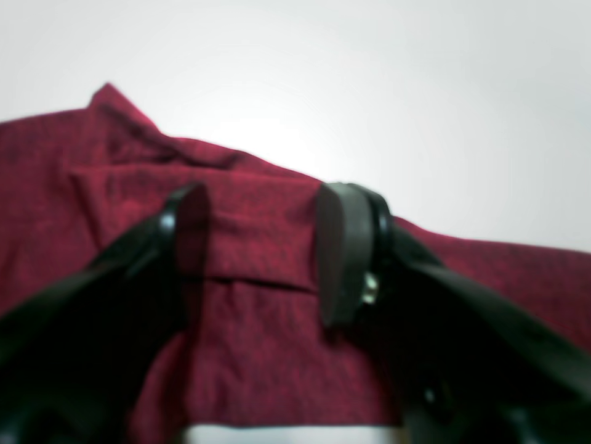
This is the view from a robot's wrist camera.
How far away does the spot at <57, 240> sit from the point where this was shot in m? Roughly is fine.

0.12 meters

is the spot at <303, 227> behind the spot at <199, 66> depth-wise

no

Figure out whether the spot at <229, 261> or the spot at <344, 38> is nearer the camera.

the spot at <229, 261>

Is it the spot at <362, 428> or the spot at <249, 68> that's farther from the camera?

the spot at <249, 68>

